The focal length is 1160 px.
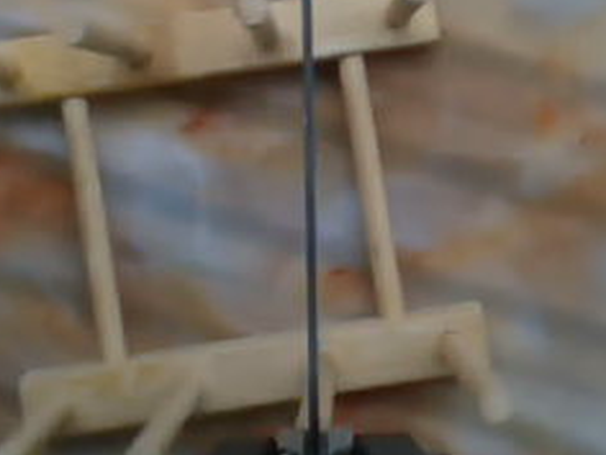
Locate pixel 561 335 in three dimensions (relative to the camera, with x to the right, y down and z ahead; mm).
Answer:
(87, 36, 393)

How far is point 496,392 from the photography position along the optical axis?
0.376 metres

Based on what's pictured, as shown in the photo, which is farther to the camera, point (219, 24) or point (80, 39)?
point (219, 24)

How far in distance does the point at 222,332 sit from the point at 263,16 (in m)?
0.109

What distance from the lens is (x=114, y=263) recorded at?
1.296 ft

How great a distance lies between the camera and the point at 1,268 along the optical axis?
396 millimetres

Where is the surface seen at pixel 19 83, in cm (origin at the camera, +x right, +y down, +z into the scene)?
(-9.3, -4.7, 37.9)

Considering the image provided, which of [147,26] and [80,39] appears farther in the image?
[147,26]

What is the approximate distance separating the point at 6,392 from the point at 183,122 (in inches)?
4.25

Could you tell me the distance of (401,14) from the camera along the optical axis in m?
0.358

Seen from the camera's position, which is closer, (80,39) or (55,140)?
(80,39)

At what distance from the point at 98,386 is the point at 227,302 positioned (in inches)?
1.95

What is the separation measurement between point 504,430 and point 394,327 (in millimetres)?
54

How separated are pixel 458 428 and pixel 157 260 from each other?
4.55 inches

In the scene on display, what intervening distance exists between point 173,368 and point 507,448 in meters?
0.115

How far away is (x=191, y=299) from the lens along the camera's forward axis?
395 millimetres

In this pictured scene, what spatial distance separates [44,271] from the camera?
39.6 cm

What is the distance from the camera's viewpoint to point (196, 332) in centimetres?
39.6

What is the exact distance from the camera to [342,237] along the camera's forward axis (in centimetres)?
39.3

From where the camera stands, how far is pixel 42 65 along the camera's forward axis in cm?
37.9

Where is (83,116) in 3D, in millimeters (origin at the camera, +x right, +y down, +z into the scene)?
(-73, -37, 384)
